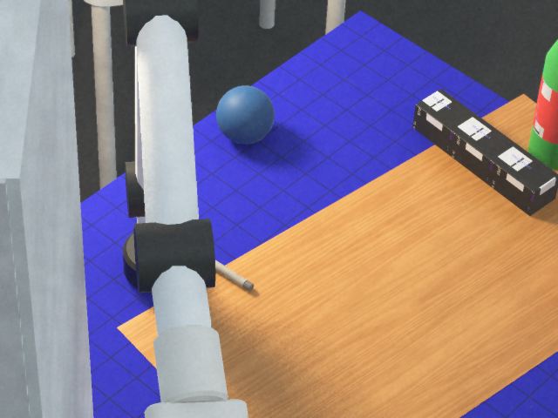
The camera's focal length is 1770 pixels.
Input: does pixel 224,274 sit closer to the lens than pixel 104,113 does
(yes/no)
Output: yes
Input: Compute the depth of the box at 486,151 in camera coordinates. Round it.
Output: about 2.0 metres
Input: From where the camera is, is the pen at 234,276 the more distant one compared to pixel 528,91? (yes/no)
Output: no
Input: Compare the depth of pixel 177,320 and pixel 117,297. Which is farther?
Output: pixel 117,297
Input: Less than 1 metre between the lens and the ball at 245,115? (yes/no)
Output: no
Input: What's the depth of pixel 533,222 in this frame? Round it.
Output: about 2.0 metres
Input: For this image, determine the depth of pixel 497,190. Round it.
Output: about 2.0 metres
